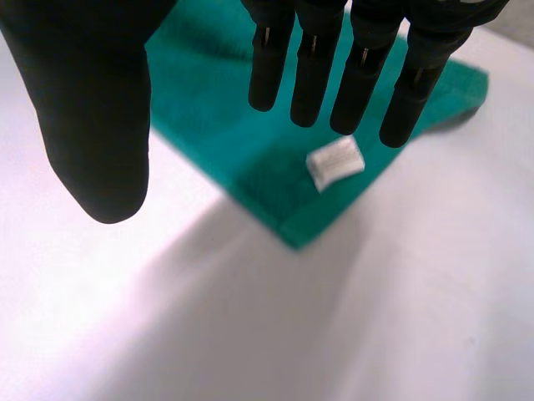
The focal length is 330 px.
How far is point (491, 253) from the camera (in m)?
0.227
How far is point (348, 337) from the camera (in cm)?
17.3
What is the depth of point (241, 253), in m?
0.196
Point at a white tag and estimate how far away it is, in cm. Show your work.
Position in the image: (336, 163)
Opposite edges: (311, 175), (360, 150)
Size in pixels = √((360 − 311)² + (175 − 150)²) = 55 px
Real size ≈ 3.9 cm
Distance = focal length × real size / size in pixels = 330 × 3.9 / 55 = 23.4 cm
